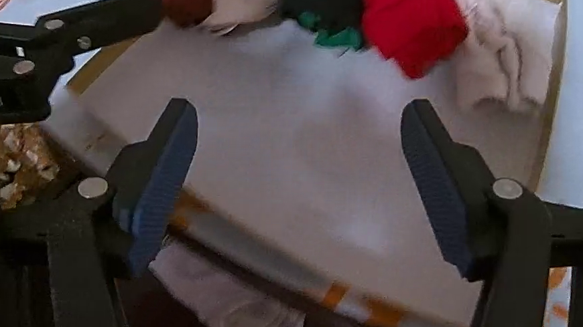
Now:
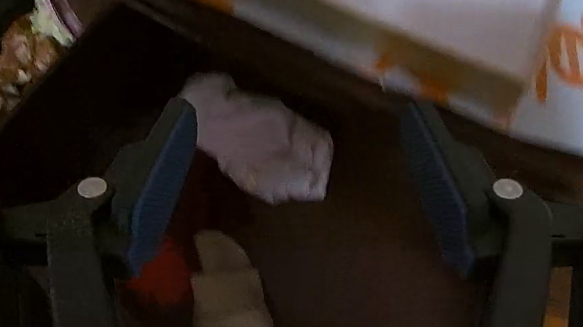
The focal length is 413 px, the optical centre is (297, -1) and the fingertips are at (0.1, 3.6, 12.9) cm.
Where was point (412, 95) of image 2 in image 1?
[363, 319]
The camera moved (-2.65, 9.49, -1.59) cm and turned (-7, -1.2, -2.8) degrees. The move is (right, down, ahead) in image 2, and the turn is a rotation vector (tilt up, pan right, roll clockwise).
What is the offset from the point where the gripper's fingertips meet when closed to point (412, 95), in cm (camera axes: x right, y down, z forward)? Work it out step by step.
In image 1: (363, 319)
Lens distortion: too large to triangulate
Estimated depth: about 19.4 cm
Right of the camera: about 5.7 cm
Down from the camera: about 4.7 cm
Offset = (right, down, depth) - fingertips = (5.7, 4.7, 19.4) - (0.1, 3.6, 12.9) = (5.6, 1.1, 6.5) cm
Between the fingers? no
